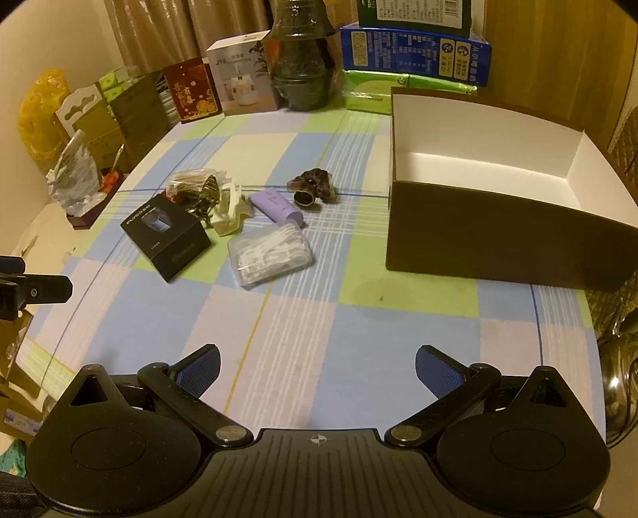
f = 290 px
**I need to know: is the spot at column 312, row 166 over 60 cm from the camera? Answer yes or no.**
No.

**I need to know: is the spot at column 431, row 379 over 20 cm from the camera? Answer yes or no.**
No.

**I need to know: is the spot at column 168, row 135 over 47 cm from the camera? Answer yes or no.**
Yes.

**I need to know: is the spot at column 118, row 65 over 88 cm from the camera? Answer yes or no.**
Yes.

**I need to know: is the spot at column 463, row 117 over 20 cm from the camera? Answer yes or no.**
Yes.

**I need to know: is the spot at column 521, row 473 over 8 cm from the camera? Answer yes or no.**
No.

